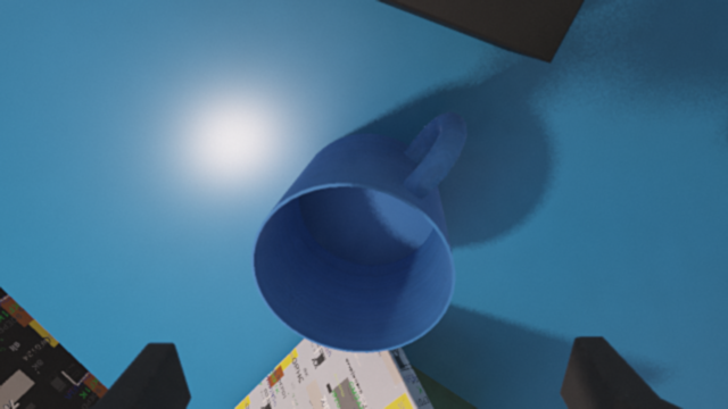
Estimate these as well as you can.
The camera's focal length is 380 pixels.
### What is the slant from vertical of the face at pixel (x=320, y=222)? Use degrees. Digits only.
90

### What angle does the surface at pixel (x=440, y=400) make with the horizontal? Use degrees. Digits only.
90

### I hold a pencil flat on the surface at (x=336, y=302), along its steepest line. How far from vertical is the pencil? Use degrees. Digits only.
1

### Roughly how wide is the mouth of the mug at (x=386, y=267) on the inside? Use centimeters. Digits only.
8

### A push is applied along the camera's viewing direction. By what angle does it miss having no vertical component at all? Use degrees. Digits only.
63

